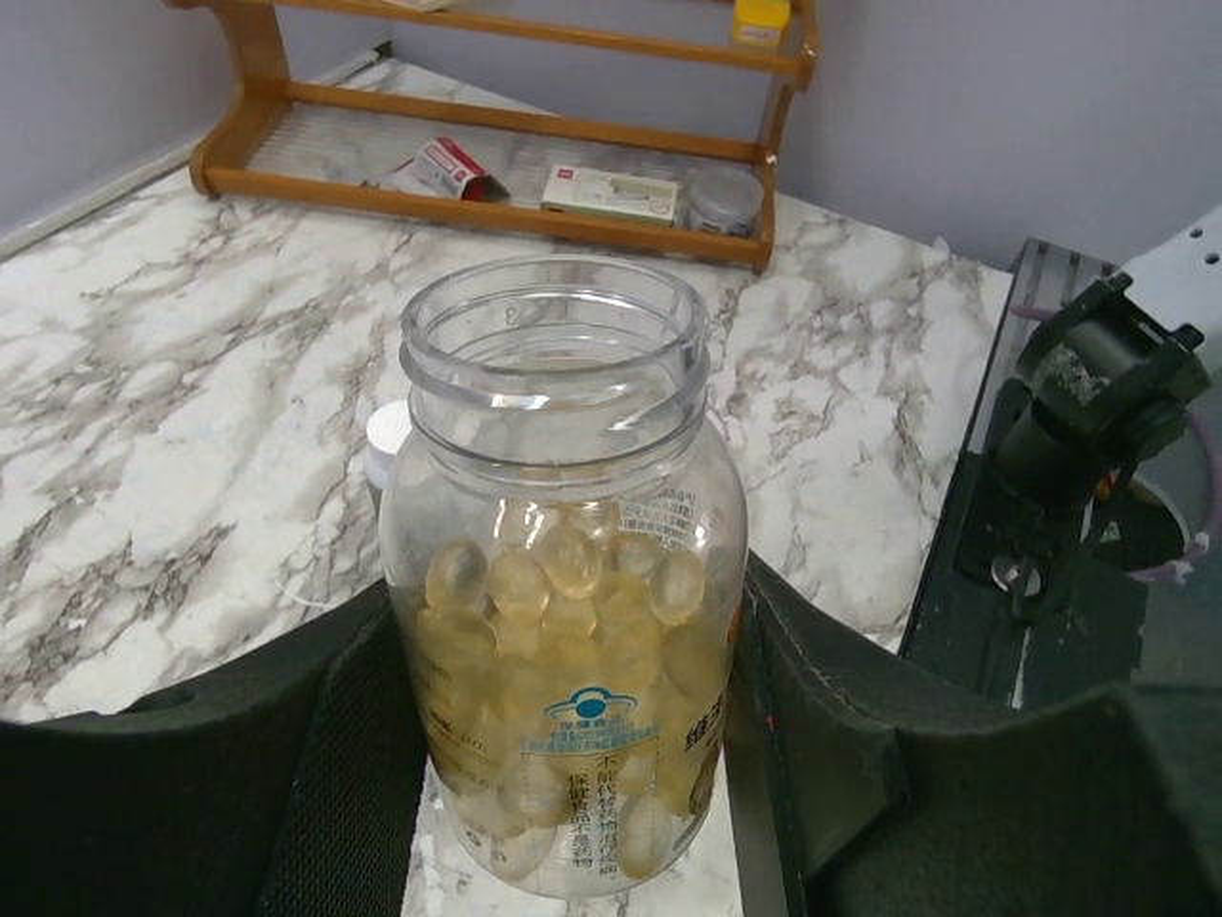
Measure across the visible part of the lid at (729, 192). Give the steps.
Physical size ~ 6.1 cm
Edges: (692, 192), (762, 192)
Size in the image = 762 - 692 = 70 px
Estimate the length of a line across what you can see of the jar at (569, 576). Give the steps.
Physical size ~ 4.8 cm
Edges: (388, 576), (741, 576)
Size in the image = 741 - 388 = 353 px
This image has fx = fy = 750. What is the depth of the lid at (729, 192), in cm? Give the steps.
Depth = focal length * physical size / size in the image = 750 * 6.1 / 70 = 65.4 cm
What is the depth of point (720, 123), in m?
0.74
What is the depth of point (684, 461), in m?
0.10
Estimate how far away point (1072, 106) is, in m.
0.61
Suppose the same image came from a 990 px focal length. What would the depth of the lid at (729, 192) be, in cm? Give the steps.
Depth = focal length * physical size / size in the image = 990 * 6.1 / 70 = 86.3 cm
